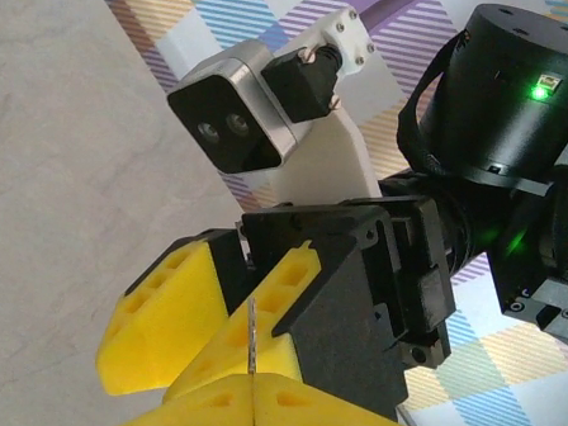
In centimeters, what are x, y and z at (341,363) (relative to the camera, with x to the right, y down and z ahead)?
(1.6, 4.2, 14.0)

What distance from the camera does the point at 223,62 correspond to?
6.72 inches

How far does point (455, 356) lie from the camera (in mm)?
757

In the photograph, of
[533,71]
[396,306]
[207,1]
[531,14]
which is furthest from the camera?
[207,1]

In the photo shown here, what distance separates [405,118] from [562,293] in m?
0.10

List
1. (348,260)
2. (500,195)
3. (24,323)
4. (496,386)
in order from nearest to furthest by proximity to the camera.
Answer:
(348,260) → (500,195) → (24,323) → (496,386)

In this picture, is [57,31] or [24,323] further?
[57,31]

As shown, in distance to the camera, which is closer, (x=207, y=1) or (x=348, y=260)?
(x=348, y=260)

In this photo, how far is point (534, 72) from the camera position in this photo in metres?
0.19

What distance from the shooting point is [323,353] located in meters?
0.14

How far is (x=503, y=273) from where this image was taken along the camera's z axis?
24.9 cm

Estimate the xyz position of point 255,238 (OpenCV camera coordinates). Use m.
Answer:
(-0.012, 0.011, 0.206)

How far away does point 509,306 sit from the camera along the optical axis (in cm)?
23.7

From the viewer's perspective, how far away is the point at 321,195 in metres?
0.20

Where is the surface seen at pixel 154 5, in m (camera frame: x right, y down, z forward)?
(-0.189, -0.302, 0.711)

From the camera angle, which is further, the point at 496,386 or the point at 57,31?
the point at 496,386

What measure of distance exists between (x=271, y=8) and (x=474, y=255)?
52.7 cm

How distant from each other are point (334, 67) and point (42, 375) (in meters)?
0.33

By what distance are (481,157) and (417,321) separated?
8.1 cm

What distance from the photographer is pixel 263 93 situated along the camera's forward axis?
6.75 inches

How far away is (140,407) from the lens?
42.2 cm

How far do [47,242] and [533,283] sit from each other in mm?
369

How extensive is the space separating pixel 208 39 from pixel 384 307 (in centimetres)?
62.6
